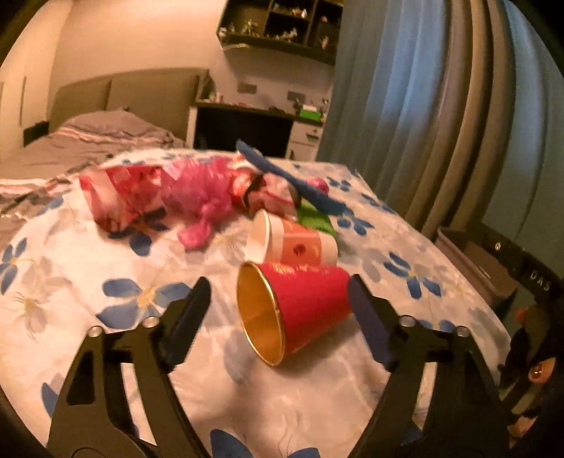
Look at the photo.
Question: From where this photo was taken, how far away is the flowered bedsheet at pixel (106, 268)? Tell me briefly.
Answer: 6.8 inches, roughly.

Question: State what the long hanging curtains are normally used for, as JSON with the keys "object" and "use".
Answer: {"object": "curtains", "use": "covering a window to block light and give privacy"}

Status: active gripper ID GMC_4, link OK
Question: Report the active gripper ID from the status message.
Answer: GMC_4

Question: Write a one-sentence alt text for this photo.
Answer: A black gripper reaches toward cups and crumpled red and pink items on a flower-patterned cloth in a bedroom.

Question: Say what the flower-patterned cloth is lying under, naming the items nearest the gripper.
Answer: two cups

